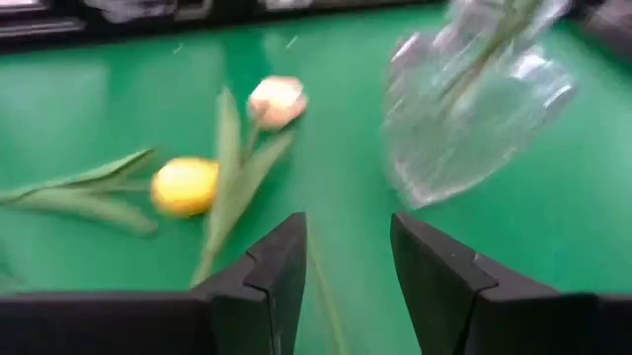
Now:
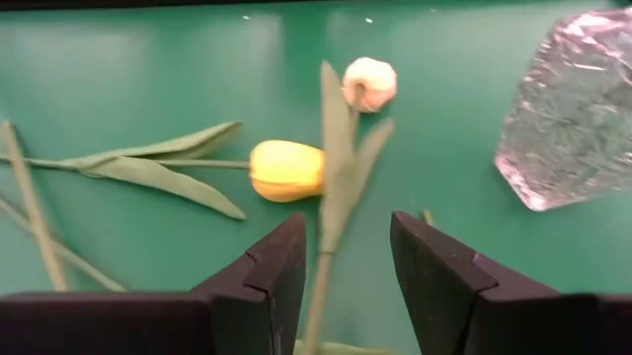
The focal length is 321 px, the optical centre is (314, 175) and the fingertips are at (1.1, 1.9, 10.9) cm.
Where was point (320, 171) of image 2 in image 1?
[213, 185]
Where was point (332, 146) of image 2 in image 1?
[223, 162]
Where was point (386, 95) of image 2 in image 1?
[292, 112]
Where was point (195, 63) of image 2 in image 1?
[131, 96]
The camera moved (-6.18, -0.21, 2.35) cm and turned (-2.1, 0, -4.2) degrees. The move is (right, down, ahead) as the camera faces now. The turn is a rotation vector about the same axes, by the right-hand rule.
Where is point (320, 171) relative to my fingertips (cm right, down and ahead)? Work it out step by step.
Match in image 1: (213, 185)
Lens distortion: small
Corrected for the turn = (213, 185) rotated by (2.1, 0, 4.2) degrees = (213, 166)
Shift in x = 213 − 320 = -107 px
Pixels from centre = 213 − 314 = -101 px
Depth = (focal length × move right − pixels from centre × move ahead) ÷ shift = (321 × (-6.18) − (-101) × 2.35) ÷ (-107) = (-1983.78 − (-237.35)) ÷ (-107) = -1746.43 ÷ (-107) = 16.3 cm
Right of the camera = (x − centre x) × depth ÷ focal length = (320 − 314) × 16.3 ÷ 321 = 0.3 cm
Down from the camera = (y − centre y) × depth ÷ focal length = (171 − 175) × 16.3 ÷ 321 = -0.2 cm
From the fingertips = (right, down, depth) − fingertips = (0.3, -0.2, 16.3) − (1.1, 1.9, 10.9) = (-0.8, -2.1, 5.4) cm
Would closing now pinch that exact spot? no
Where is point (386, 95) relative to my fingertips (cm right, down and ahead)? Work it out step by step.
Match in image 1: (292, 112)
Lens distortion: small
Corrected for the turn = (292, 112) rotated by (2.1, 0, 4.2) degrees = (297, 98)
Shift in x = 297 − 386 = -89 px
Pixels from centre = 297 − 314 = -17 px
Depth = (focal length × move right − pixels from centre × move ahead) ÷ shift = (321 × (-6.18) − (-17) × 2.35) ÷ (-89) = (-1983.78 − (-39.95)) ÷ (-89) = -1943.83 ÷ (-89) = 21.8 cm
Right of the camera = (x − centre x) × depth ÷ focal length = (386 − 314) × 21.8 ÷ 321 = 4.9 cm
Down from the camera = (y − centre y) × depth ÷ focal length = (95 − 175) × 21.8 ÷ 321 = -5.4 cm
From the fingertips = (right, down, depth) − fingertips = (4.9, -5.4, 21.8) − (1.1, 1.9, 10.9) = (3.8, -7.3, 10.9) cm
Would closing now pinch that exact spot? no
